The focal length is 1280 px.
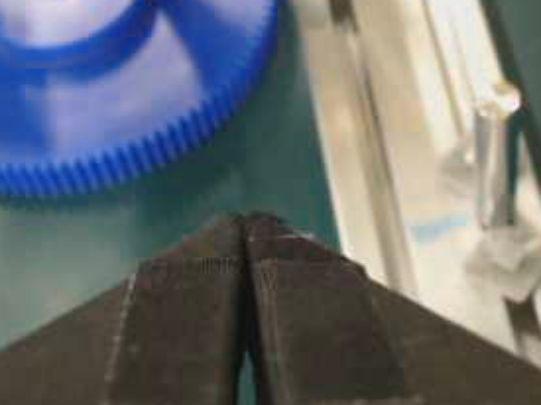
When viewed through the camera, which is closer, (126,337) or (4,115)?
(126,337)

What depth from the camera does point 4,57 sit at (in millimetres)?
435

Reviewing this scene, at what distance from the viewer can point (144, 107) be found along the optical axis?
0.414m

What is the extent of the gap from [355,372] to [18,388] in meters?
0.027

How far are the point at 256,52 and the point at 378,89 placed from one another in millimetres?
50

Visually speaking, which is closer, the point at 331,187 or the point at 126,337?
the point at 126,337

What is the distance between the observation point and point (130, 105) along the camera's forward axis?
0.416 metres

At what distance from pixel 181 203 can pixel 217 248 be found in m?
0.271

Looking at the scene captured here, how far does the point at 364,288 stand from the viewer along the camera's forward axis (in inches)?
4.91

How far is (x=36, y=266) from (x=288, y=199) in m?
0.083

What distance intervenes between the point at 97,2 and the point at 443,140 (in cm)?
13.1

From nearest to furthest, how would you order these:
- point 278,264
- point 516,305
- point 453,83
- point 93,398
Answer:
point 93,398 → point 278,264 → point 516,305 → point 453,83

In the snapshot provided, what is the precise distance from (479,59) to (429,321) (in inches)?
11.38

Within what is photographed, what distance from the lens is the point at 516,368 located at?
4.07 inches

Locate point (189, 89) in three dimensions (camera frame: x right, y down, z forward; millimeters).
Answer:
(-26, -37, 416)

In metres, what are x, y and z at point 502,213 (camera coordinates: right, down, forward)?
(0.063, 0.003, 0.348)

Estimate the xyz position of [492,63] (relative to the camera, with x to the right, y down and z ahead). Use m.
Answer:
(0.068, -0.042, 0.393)

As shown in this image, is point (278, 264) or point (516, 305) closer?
point (278, 264)

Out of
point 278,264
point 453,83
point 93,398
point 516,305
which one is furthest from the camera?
point 453,83

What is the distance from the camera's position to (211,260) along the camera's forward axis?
5.30 inches

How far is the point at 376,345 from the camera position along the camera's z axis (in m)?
0.109

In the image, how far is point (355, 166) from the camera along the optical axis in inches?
15.09

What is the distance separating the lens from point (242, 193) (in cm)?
40.8
